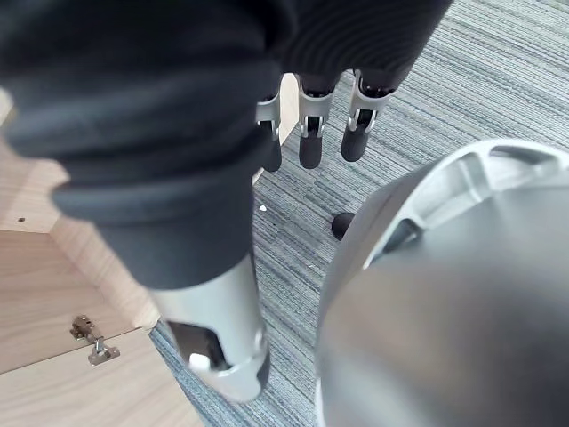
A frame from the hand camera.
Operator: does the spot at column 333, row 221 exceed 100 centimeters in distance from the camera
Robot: No.
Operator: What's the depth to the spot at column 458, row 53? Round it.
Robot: 56 centimeters.
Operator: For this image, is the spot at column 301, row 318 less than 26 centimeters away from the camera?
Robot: No.
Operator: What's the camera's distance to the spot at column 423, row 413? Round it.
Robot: 7 centimeters.
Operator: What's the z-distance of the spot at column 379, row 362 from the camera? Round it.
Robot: 8 centimeters.
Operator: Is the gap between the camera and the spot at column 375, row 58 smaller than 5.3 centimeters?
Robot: No.
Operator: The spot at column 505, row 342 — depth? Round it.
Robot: 8 centimeters.
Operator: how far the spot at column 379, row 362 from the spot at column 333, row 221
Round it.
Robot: 50 centimeters.
